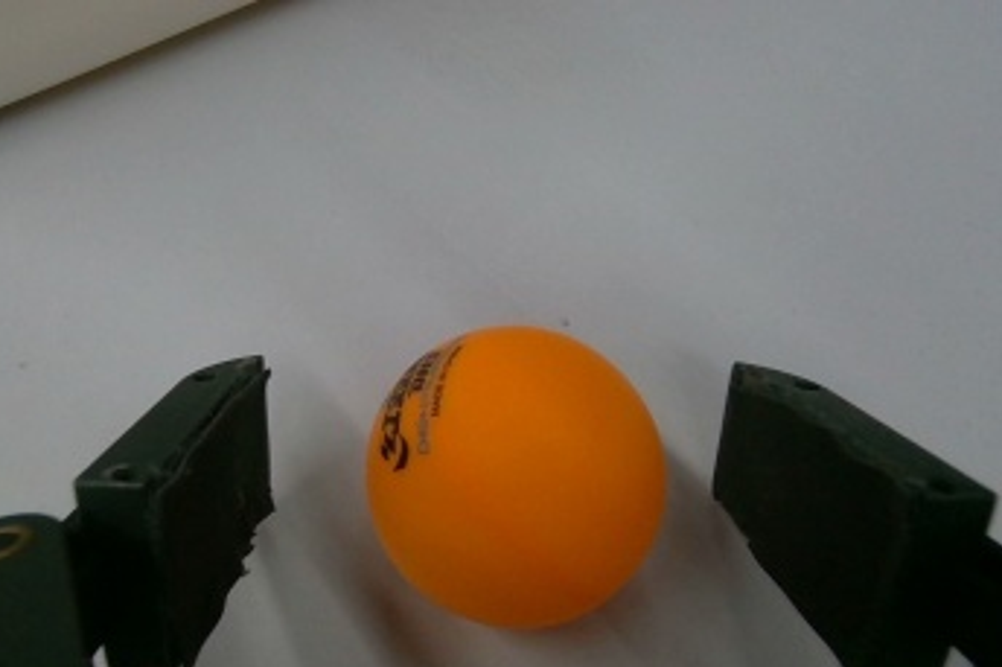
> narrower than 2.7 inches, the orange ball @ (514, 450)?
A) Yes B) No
A
